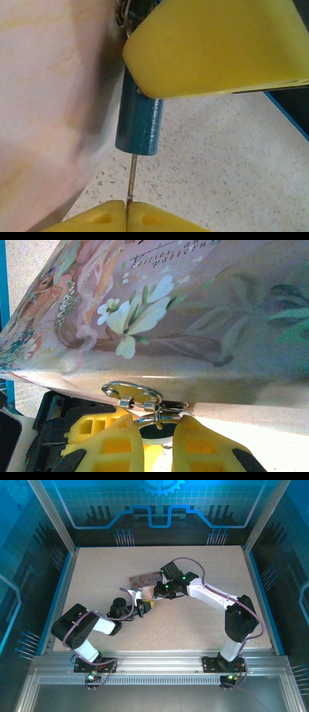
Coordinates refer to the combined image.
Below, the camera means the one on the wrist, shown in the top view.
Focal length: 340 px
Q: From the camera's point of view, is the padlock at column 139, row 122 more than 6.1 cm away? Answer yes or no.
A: Yes
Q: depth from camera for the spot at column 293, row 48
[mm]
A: 67 mm
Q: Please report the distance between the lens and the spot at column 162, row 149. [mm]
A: 322 mm
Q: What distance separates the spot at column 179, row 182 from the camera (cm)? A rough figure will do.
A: 31 cm
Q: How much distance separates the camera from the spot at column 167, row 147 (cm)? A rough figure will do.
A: 33 cm
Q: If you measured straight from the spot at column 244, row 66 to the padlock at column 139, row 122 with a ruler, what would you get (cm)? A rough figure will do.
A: 3 cm
